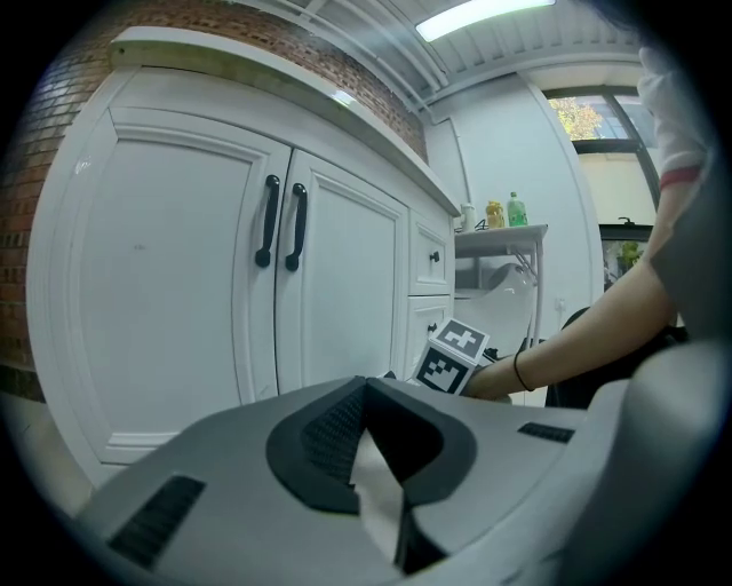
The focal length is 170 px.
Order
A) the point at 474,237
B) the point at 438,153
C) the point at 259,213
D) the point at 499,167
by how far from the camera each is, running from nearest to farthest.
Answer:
the point at 259,213 < the point at 474,237 < the point at 499,167 < the point at 438,153

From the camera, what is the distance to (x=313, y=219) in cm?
24.1

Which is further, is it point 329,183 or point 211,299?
point 329,183

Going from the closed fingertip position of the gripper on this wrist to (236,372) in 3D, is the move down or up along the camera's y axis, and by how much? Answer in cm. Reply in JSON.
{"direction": "down", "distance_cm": 4.8}

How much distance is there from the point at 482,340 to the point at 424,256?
0.34m

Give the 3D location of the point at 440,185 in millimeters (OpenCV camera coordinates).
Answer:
(245, -333, 476)

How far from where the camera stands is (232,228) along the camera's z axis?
17.0 cm

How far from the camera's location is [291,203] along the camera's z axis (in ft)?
0.70

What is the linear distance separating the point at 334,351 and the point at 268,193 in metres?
0.25

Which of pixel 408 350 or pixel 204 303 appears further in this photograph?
pixel 408 350

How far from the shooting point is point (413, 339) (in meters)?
0.43

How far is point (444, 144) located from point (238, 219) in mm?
2240

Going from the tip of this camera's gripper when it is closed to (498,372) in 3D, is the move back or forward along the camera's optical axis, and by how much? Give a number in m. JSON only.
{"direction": "forward", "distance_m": 0.047}

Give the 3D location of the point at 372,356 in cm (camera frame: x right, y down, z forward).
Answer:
(1.6, 13.4, 33.2)

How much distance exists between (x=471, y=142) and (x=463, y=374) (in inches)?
85.78

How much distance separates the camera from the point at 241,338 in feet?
0.59

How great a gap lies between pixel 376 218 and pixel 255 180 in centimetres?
22.7

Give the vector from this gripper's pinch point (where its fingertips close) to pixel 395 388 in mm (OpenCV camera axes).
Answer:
(10, 3, -20)

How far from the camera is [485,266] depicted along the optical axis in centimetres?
126.8

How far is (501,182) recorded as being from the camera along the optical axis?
44.91 inches

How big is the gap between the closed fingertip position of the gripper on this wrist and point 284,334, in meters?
0.16

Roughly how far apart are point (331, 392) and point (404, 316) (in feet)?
1.09

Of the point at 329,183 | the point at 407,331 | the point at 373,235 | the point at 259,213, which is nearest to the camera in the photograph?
the point at 259,213

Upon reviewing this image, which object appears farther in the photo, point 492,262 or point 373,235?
point 492,262

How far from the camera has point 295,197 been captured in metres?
0.22

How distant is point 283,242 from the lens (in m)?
0.21

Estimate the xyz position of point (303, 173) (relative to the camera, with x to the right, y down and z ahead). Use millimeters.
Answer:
(-91, -176, 223)
